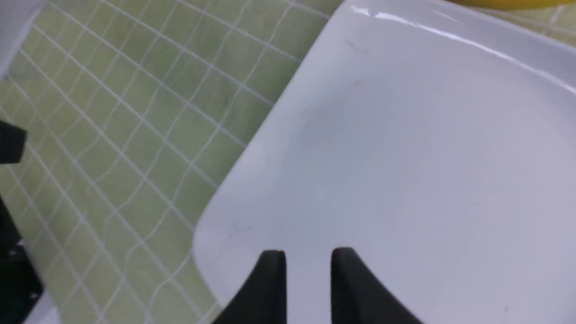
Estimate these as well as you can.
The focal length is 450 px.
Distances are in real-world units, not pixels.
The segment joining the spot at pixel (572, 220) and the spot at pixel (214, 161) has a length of 25.1 cm.
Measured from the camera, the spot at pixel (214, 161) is 37.6 cm away.
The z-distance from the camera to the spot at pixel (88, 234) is 43.1 cm.
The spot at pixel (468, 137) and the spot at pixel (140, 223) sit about 27.8 cm from each other.
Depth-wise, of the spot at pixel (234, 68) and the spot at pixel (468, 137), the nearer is the spot at pixel (468, 137).
